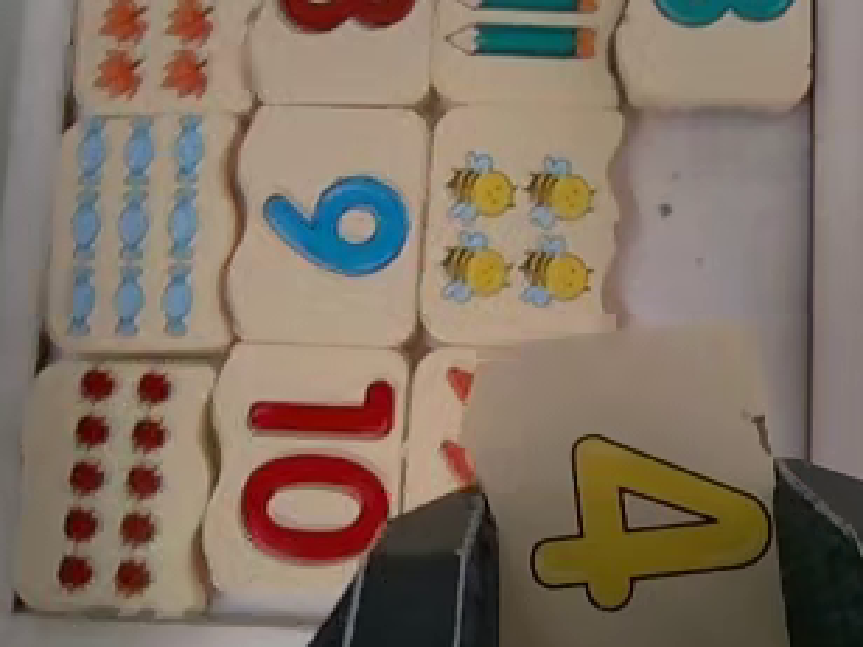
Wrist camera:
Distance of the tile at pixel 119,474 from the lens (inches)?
6.2in
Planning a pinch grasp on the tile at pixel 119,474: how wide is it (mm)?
28mm
